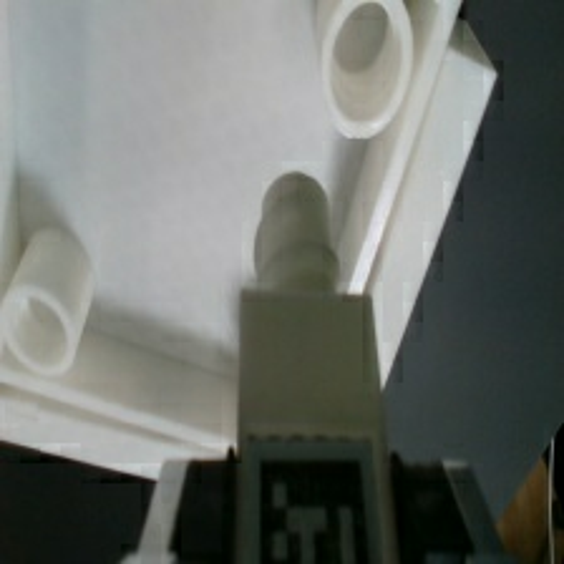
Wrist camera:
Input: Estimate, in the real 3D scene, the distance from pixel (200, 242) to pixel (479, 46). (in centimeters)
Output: Roughly 13.4 cm.
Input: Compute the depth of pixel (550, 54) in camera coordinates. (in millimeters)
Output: Around 175 mm.
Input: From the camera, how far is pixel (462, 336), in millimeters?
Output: Depth: 235 mm.
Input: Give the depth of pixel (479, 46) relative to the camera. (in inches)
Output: Looks like 6.3 in.
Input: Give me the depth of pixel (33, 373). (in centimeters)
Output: Depth: 19.7 cm.
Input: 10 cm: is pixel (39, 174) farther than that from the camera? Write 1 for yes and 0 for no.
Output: 1
